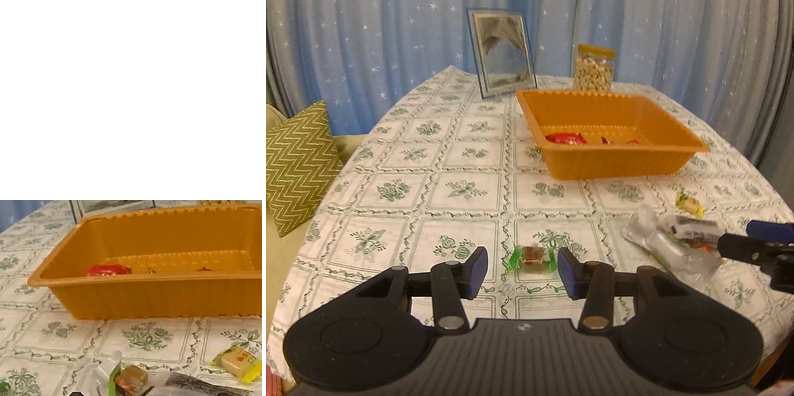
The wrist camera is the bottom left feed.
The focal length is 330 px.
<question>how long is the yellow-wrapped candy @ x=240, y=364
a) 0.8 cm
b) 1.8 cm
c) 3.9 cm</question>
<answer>c) 3.9 cm</answer>
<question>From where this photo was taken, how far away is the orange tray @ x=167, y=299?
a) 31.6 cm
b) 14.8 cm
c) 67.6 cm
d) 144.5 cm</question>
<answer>a) 31.6 cm</answer>
